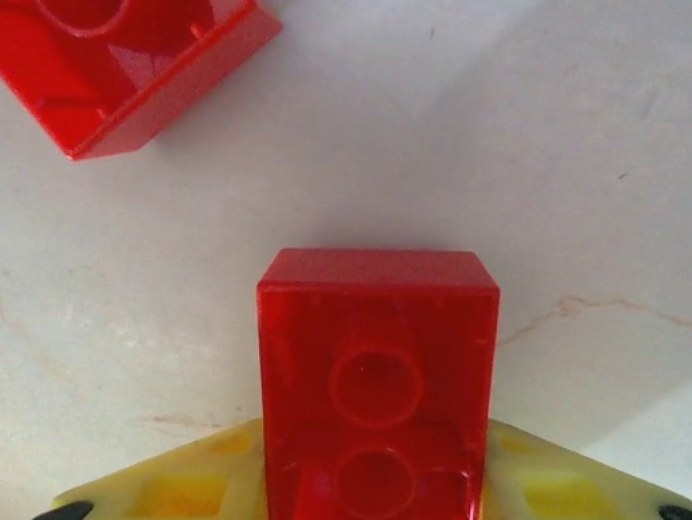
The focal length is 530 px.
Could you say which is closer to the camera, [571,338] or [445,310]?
[445,310]

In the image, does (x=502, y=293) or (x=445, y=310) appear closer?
(x=445, y=310)

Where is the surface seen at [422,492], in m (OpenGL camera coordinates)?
(0.011, -0.035, -0.077)

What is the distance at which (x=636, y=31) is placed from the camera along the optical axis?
7.9cm

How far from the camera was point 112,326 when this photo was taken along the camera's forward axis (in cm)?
10.1

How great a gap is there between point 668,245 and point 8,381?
127 mm

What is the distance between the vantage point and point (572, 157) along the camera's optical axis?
8.5 cm

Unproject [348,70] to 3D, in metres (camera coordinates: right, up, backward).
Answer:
(0.000, 0.031, -0.085)

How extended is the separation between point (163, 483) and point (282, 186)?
49 millimetres

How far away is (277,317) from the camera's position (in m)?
0.072

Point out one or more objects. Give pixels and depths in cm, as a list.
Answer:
- red lego brick (377,340): 7.0 cm

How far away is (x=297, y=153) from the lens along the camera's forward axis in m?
0.089

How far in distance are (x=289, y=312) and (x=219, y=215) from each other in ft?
0.098

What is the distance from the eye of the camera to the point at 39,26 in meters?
0.072

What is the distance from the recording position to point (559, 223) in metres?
0.089

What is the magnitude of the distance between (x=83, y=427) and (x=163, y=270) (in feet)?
0.129

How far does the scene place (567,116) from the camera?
0.275 feet

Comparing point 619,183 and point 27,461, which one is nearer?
point 619,183
